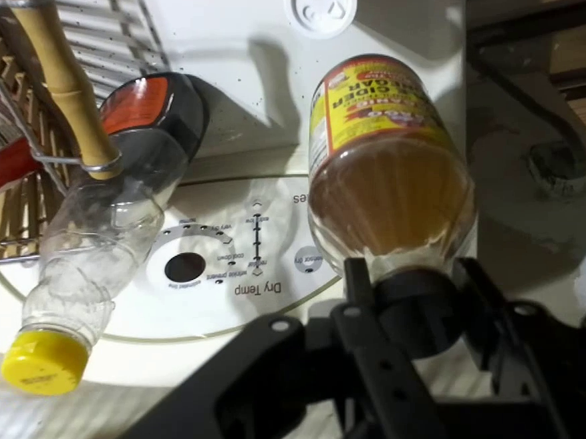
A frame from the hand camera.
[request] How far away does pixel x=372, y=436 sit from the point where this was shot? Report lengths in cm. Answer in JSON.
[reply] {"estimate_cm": 8.3}
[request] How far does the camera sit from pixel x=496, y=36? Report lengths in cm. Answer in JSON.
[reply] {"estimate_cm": 112.8}
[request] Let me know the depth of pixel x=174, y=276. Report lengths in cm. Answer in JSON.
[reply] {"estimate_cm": 39.9}
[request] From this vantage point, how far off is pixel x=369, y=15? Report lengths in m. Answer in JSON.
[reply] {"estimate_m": 0.358}
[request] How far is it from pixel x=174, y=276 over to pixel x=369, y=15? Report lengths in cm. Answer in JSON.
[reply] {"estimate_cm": 25.0}
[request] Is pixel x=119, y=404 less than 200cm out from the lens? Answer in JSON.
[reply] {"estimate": true}
